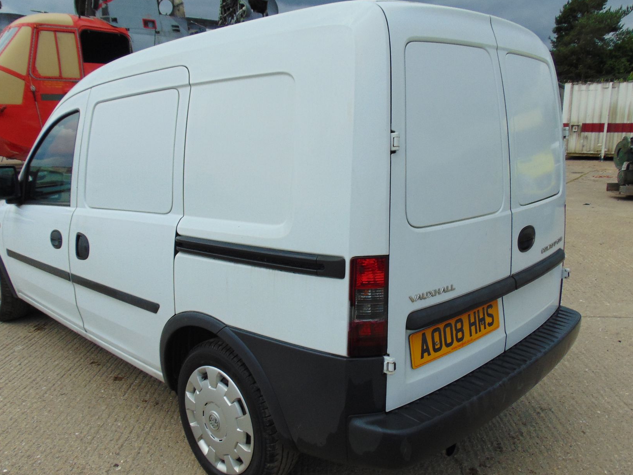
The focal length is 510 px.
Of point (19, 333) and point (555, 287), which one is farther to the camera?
point (19, 333)

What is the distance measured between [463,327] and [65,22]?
10.7m

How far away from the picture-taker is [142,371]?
332cm

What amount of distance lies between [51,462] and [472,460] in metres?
2.08

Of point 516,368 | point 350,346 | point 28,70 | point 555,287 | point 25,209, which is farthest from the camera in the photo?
point 28,70

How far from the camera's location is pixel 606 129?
61.8 feet

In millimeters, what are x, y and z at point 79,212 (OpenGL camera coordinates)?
(-1366, 142, -2921)

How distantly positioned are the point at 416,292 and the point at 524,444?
136 cm

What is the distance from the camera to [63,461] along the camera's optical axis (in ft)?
8.16

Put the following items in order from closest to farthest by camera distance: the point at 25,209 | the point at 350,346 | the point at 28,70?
1. the point at 350,346
2. the point at 25,209
3. the point at 28,70

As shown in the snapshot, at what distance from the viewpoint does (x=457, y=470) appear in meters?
2.45

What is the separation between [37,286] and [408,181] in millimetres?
2888

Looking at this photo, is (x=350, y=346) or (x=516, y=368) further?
(x=516, y=368)

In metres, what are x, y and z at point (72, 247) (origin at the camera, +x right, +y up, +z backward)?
(-1.44, -0.06, -2.98)

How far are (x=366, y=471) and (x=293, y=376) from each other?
35.6 inches

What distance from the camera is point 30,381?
3.30m

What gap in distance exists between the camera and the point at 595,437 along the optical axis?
8.82 ft

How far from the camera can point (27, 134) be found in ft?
32.8

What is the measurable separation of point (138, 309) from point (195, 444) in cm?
72

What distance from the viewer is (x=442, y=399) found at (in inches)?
77.5

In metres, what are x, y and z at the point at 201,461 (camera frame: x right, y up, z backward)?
(-0.54, -1.05, -2.37)

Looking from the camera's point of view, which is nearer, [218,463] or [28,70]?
[218,463]

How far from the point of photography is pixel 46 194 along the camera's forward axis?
131 inches
